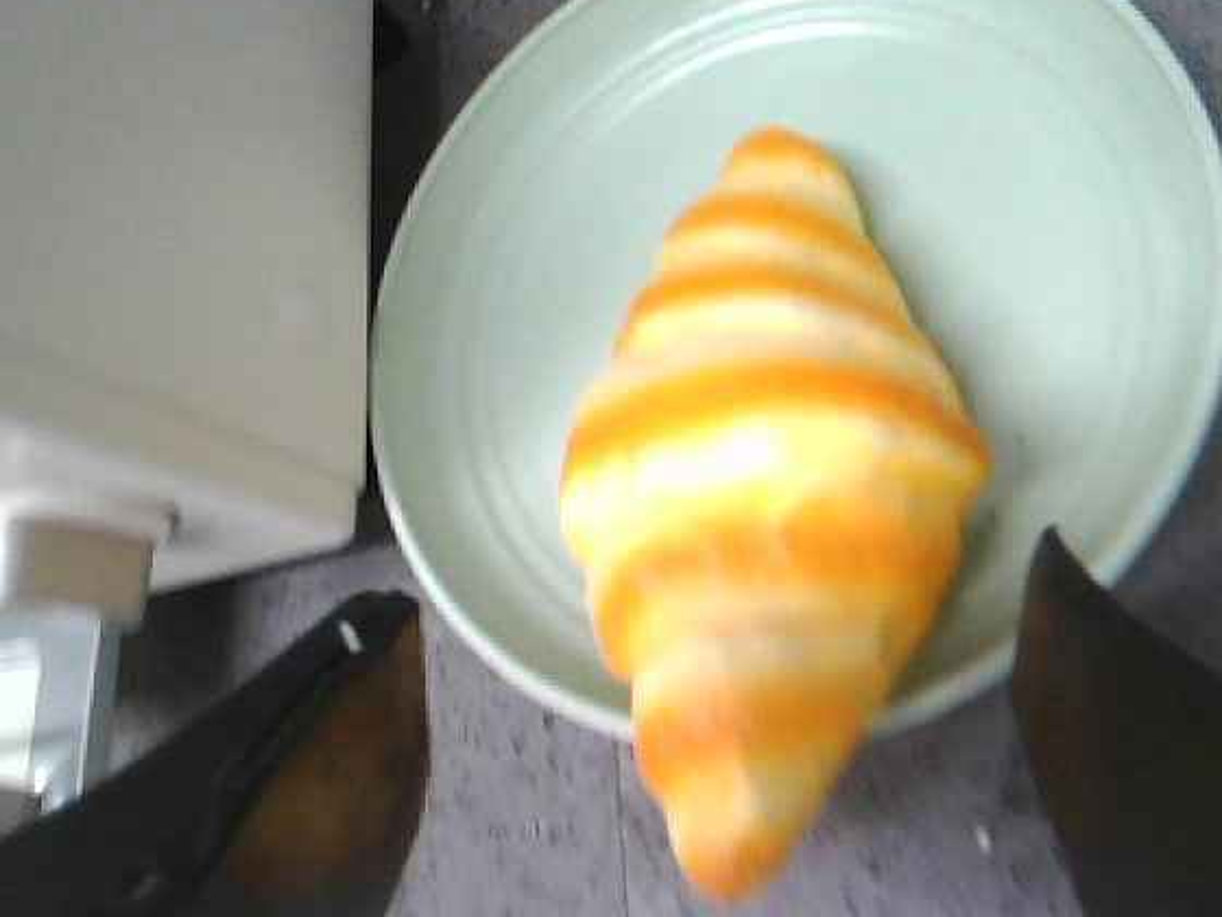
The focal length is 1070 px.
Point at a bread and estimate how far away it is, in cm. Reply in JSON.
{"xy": [777, 463], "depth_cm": 18.0}
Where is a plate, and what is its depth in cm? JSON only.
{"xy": [1020, 132], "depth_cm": 24.8}
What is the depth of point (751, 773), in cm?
17.5
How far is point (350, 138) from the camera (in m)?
0.28
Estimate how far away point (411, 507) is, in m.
0.25
